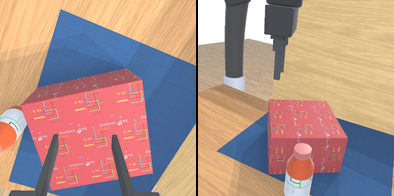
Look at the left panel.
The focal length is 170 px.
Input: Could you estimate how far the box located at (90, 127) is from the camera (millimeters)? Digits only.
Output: 257
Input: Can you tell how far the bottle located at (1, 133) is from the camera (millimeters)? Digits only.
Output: 254
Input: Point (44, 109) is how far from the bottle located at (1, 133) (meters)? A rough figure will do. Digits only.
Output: 0.08
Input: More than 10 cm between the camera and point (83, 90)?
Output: Yes
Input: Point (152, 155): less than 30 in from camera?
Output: Yes
